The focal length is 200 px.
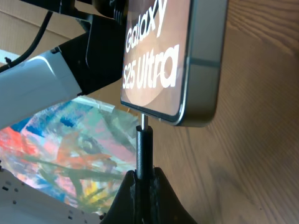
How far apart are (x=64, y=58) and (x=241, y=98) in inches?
11.83

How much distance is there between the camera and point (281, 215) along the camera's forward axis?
0.819 ft

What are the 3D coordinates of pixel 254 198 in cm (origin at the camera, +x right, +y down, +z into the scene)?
(14.4, 11.9, 28.6)

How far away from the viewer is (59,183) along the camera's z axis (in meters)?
1.109

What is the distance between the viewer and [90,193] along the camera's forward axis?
1.180 meters

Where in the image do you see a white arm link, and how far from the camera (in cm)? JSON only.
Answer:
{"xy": [9, 106], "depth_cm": 19.6}

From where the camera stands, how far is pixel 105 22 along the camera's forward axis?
7.45 inches

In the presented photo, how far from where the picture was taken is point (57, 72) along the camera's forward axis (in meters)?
0.194

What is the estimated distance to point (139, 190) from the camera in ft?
0.248

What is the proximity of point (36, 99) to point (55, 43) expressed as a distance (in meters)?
0.580

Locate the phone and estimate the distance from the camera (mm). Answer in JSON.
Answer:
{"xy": [155, 56], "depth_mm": 61}

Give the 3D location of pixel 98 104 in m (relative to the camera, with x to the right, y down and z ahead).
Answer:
(-0.219, -0.033, 0.851)

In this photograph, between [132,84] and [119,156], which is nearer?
[132,84]

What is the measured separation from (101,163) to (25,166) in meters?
0.397

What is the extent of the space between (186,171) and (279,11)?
34.1 centimetres

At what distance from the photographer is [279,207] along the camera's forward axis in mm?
253

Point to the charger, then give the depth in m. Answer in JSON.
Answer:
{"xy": [143, 149], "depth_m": 0.092}

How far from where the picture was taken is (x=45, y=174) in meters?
1.061

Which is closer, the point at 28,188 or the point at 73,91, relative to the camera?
the point at 73,91

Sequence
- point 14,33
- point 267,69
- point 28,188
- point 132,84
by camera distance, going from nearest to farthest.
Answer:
point 132,84 → point 28,188 → point 267,69 → point 14,33
